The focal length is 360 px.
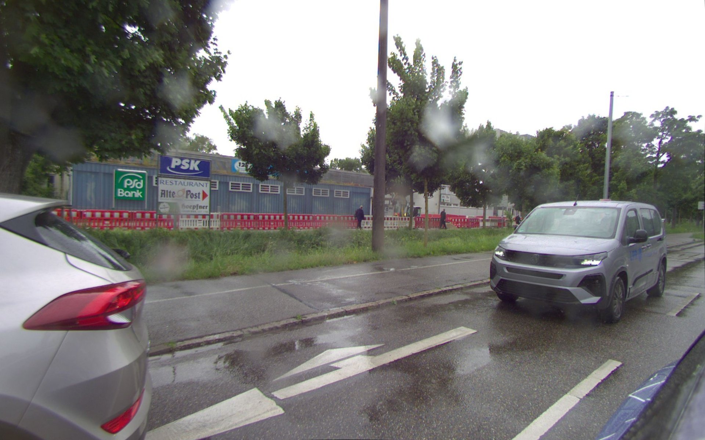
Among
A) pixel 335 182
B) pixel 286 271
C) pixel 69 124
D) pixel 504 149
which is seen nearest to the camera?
pixel 69 124

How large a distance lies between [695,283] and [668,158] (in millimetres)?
38084

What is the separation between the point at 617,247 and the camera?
5.20 metres

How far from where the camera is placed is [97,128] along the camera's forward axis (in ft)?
21.5

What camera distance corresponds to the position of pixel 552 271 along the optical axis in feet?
17.2

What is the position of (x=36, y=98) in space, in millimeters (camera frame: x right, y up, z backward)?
(-5084, 1841, -5953)

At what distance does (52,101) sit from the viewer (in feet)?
19.8

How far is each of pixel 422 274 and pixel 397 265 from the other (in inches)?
46.3

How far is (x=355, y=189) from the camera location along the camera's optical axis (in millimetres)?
41943

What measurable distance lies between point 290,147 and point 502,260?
40.2ft

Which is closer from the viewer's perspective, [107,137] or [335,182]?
[107,137]

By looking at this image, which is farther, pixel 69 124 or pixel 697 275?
pixel 697 275

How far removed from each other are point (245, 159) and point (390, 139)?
7.73 metres

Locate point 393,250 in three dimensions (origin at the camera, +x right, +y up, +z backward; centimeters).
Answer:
(147, -108, -1169)

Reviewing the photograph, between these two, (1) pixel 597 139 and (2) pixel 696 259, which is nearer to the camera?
(2) pixel 696 259

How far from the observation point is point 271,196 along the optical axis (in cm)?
3487

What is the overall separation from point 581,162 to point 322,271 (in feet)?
142

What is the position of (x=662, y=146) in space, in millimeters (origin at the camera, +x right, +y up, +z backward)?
(32424, 6929, -37583)

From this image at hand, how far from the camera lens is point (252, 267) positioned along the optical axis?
848cm

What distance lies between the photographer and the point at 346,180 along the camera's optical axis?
43672mm

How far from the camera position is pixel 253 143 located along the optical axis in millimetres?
18602

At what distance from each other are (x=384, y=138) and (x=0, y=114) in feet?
28.9

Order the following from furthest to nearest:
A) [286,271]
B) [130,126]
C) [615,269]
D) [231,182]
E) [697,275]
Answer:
[231,182] > [697,275] > [286,271] > [130,126] > [615,269]
